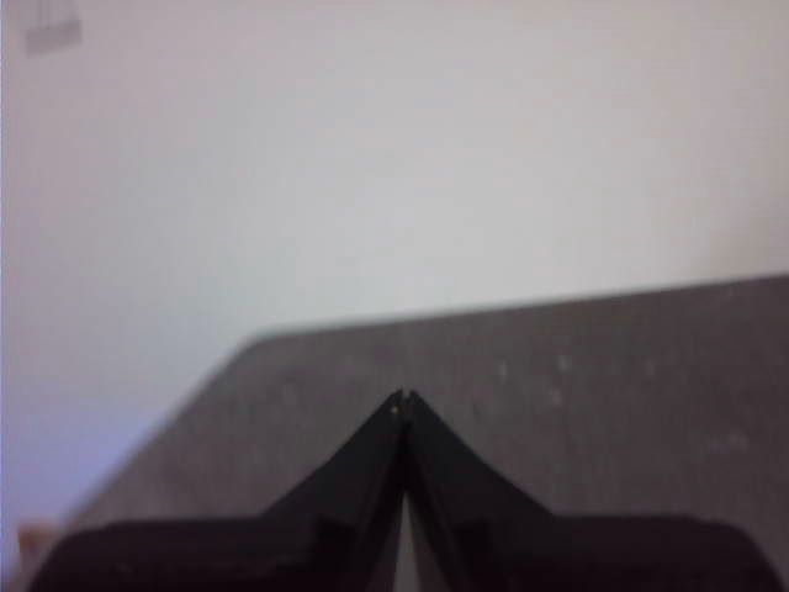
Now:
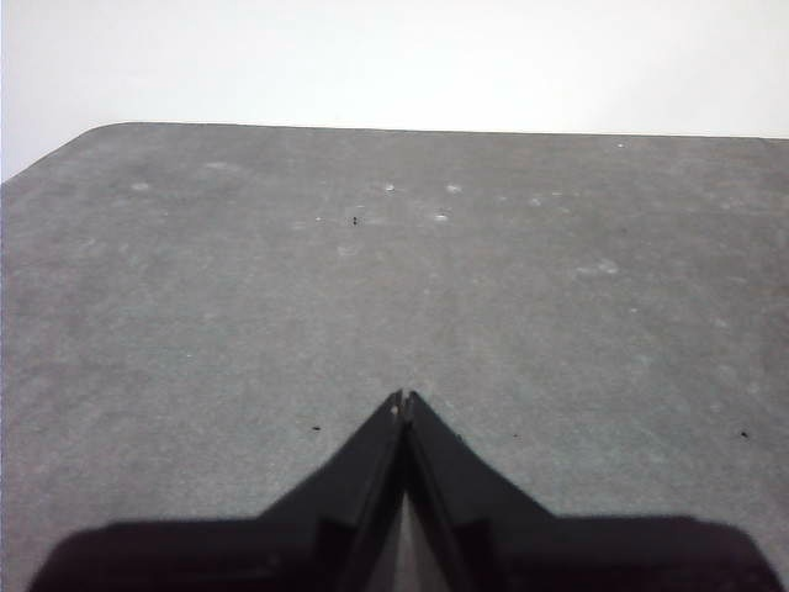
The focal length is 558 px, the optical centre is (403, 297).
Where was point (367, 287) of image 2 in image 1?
hidden
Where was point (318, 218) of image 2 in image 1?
hidden
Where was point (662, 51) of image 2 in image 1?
[740, 211]
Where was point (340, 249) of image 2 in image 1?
hidden
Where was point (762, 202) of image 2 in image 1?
out of view
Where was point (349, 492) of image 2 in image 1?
on the gripper
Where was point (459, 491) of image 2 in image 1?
on the gripper
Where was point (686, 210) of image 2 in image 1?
out of view
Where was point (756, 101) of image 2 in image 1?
out of view
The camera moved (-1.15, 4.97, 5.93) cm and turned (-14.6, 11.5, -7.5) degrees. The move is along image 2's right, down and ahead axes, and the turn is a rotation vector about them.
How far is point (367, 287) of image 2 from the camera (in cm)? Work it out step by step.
Match in image 1: hidden, so can't triangulate
Estimated depth ≈ 39.4 cm
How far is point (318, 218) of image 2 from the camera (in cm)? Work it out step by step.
Match in image 1: hidden, so can't triangulate
Estimated depth ≈ 48.6 cm
